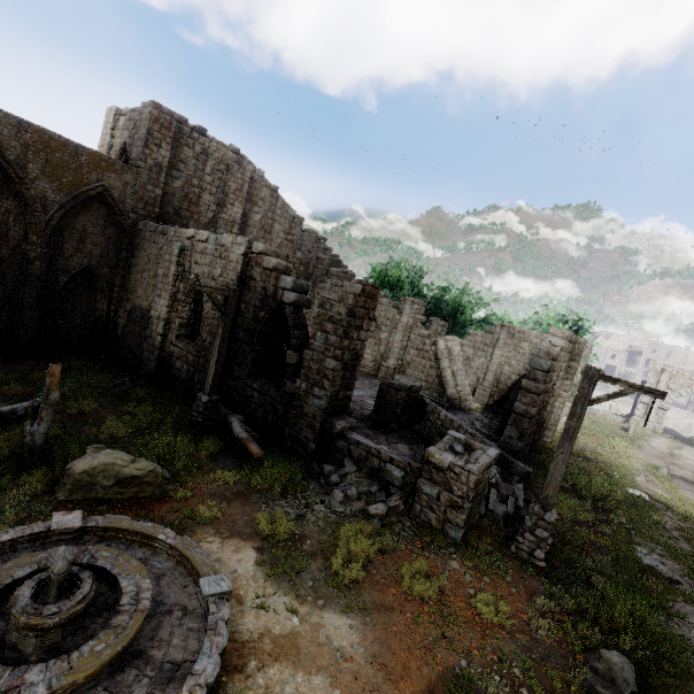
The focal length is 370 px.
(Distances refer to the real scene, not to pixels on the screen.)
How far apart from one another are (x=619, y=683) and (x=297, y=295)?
11.4 meters

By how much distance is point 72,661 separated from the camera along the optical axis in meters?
3.90

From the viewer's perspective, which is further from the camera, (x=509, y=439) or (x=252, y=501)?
(x=509, y=439)

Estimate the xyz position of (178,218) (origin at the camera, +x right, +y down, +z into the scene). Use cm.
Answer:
(-975, -744, 2151)

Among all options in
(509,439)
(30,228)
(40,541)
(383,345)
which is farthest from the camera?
(383,345)

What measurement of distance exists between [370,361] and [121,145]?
20367mm

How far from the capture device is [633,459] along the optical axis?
20.5 meters

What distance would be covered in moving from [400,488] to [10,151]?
19.6 m

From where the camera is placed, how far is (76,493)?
7.54 metres

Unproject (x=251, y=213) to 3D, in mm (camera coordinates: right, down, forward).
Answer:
(-6461, -9068, 24992)

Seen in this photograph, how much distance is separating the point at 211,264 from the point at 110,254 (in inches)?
311

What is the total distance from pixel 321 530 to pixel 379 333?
66.3ft

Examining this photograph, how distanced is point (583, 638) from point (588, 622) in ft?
1.80

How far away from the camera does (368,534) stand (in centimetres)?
808

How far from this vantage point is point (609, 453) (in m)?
20.4

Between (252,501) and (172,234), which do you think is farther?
(172,234)

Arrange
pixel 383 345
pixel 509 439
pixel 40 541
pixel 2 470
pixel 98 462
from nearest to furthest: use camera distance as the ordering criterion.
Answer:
pixel 40 541 < pixel 98 462 < pixel 2 470 < pixel 509 439 < pixel 383 345

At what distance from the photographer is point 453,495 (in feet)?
28.4

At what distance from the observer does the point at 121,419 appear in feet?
38.7

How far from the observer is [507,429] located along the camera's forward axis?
14318 millimetres

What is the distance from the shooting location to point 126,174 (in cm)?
1868

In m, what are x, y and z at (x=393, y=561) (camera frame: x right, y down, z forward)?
(0.96, 4.39, 7.53)

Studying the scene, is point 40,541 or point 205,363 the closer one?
point 40,541
